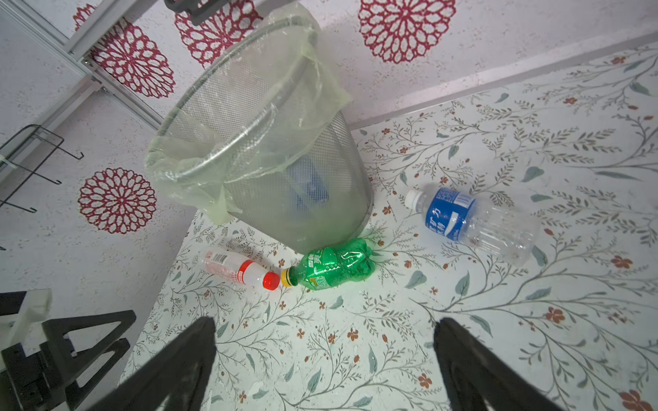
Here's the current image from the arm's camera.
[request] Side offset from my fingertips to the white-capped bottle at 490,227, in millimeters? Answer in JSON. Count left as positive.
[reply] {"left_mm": -234}
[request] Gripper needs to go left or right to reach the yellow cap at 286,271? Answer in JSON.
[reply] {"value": "left"}
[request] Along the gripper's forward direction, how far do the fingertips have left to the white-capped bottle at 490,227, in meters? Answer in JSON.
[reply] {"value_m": 0.220}
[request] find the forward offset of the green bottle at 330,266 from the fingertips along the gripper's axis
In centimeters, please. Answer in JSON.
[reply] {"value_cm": 21.8}
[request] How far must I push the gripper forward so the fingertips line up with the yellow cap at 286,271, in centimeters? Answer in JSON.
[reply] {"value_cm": 25.1}
